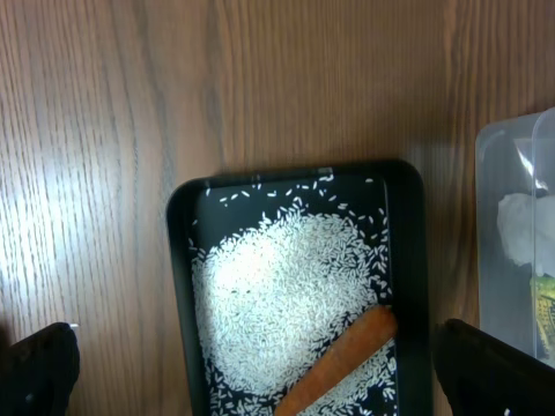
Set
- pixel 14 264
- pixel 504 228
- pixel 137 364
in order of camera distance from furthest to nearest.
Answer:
1. pixel 504 228
2. pixel 137 364
3. pixel 14 264

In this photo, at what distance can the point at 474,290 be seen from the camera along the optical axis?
1.133ft

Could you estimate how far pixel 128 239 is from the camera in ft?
0.948

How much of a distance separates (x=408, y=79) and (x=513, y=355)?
0.927 feet

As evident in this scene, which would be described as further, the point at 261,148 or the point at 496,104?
the point at 496,104

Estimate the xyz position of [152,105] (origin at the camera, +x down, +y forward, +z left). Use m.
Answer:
(-0.078, 0.281, 0.096)

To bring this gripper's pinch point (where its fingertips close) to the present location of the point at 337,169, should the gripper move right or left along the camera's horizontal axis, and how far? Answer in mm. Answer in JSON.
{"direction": "right", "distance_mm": 55}

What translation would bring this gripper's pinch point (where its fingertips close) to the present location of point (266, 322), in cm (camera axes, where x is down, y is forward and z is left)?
(6.2, 21.7, 0.2)

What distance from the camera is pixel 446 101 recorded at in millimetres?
322

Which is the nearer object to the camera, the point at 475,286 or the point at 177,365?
the point at 177,365

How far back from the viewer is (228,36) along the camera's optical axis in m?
0.285

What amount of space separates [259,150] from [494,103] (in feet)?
0.672

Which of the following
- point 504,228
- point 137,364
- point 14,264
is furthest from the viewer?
point 504,228

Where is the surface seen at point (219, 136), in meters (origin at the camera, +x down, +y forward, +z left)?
(-0.056, 0.292, 0.046)

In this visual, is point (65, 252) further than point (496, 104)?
No

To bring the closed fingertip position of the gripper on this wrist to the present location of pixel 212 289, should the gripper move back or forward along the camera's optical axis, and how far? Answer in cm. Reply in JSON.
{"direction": "forward", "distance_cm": 20.7}

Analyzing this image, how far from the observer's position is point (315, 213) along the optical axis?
0.310 m

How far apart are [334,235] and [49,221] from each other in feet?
0.743

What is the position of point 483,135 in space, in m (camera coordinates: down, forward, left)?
(-0.061, 0.328, -0.174)

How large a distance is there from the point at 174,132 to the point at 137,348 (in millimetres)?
178

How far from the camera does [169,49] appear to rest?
278mm

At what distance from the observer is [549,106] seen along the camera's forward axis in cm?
33.8

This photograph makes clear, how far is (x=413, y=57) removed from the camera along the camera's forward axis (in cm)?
31.3

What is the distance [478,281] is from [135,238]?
0.979 feet

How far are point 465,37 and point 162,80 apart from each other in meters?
0.249

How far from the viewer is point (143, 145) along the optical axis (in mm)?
283

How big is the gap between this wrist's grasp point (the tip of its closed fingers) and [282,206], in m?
0.213
